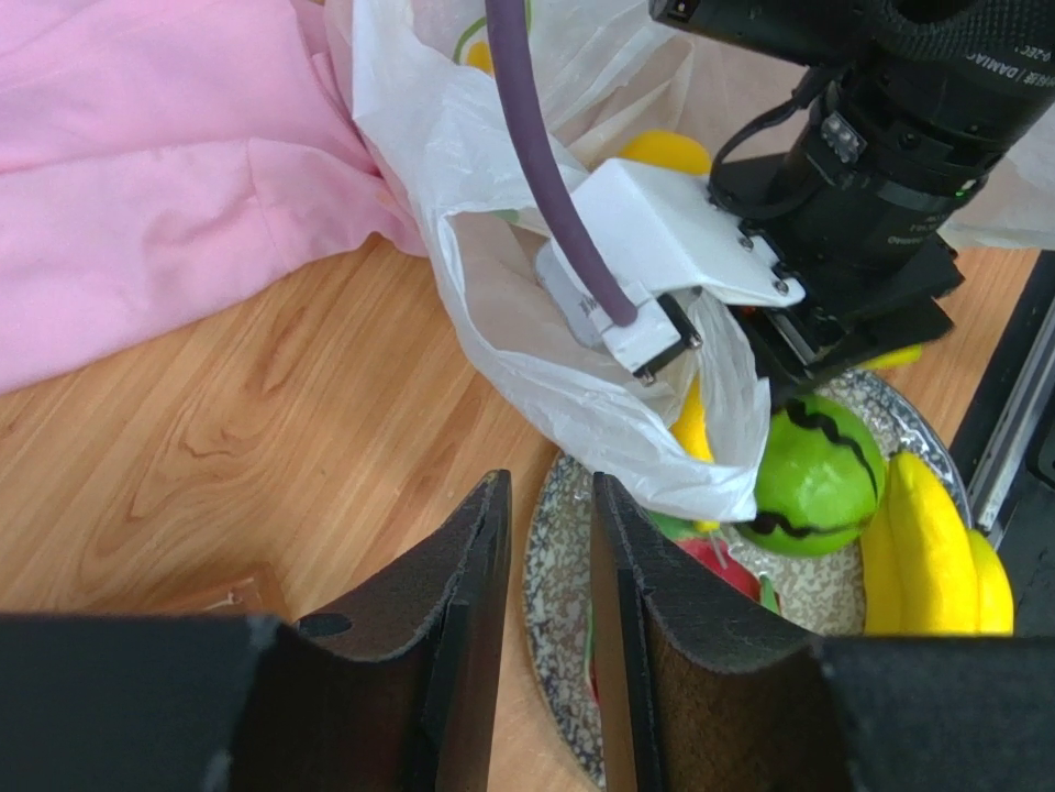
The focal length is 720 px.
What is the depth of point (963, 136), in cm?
19.6
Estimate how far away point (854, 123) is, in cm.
21.1
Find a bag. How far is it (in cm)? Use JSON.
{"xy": [634, 78], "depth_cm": 41.0}
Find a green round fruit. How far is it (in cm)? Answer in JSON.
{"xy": [820, 487], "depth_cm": 33.7}
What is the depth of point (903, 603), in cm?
36.8
